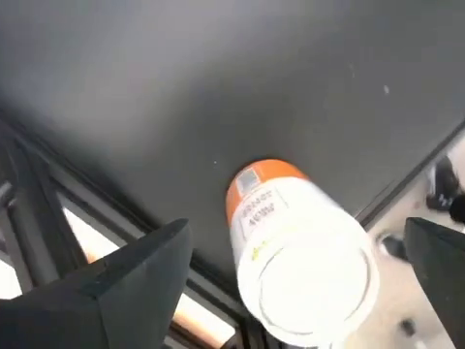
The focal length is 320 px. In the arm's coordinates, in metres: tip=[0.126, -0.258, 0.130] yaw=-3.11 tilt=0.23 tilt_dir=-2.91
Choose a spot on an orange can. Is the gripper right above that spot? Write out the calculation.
Orange can: pixel (291, 246)
Going straight down, the gripper lands at: (243, 149)
Offset right in the picture ~ 0.002 m
Offset up in the picture ~ -0.016 m
Picture right, in the arm's axes = (cos(yaw), sin(yaw)) = (cos(-3.11), sin(-3.11)) = (-1.000, -0.032)
Picture up, in the arm's axes = (-sin(yaw), cos(yaw)) = (0.032, -1.000)
Move = offset right * picture right + offset up * picture up = 0.002 * (-1.000, -0.032) + (-0.016) * (0.032, -1.000) = (-0.003, 0.016) m
Target = tip + move = (0.126, -0.258) + (-0.003, 0.016) = (0.123, -0.242) m
Length of the move = sqrt((-0.003)**2 + 0.016**2) = 0.016 m
Lined up (within 0.02 m)? 0.016 < 0.02, so yes
